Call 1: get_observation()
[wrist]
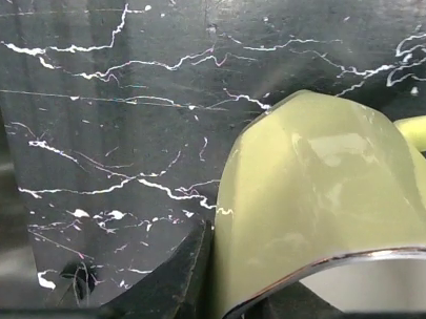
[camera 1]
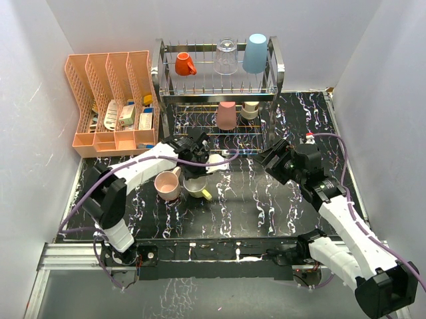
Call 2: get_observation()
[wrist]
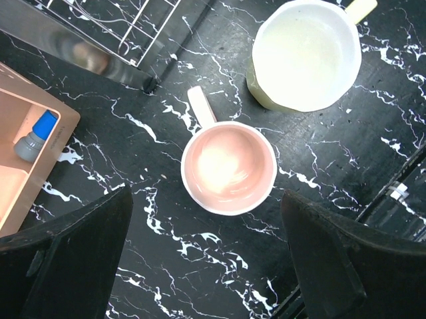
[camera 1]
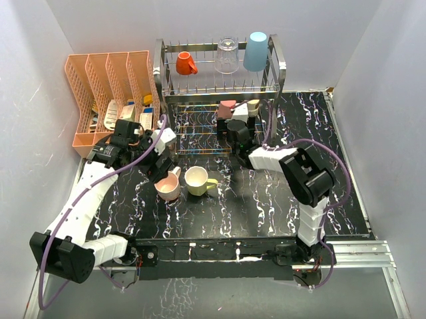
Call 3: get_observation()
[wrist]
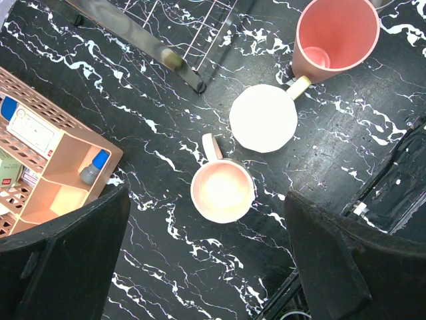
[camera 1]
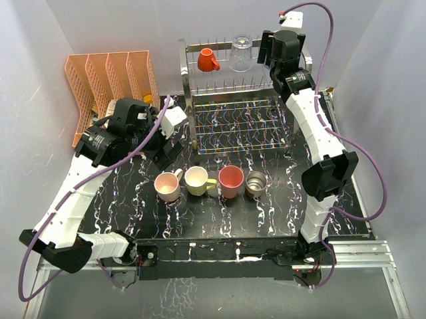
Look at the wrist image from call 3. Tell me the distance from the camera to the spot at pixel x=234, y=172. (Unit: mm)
around 436 millimeters

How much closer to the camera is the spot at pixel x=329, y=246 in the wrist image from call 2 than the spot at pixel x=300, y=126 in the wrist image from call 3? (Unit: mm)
333 millimeters

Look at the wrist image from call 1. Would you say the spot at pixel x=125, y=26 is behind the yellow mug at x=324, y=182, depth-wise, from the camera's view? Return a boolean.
true

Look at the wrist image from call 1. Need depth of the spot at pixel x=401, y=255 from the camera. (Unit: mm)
around 77 millimeters

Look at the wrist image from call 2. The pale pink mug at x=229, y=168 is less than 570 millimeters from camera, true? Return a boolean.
true

